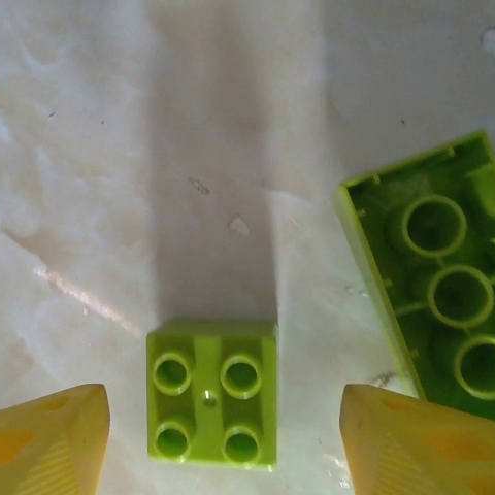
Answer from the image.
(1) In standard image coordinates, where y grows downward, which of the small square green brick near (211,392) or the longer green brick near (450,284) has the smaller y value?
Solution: The longer green brick.
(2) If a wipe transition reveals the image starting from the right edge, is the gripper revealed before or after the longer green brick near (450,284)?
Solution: After.
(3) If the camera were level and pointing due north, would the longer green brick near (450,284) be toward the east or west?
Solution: East.
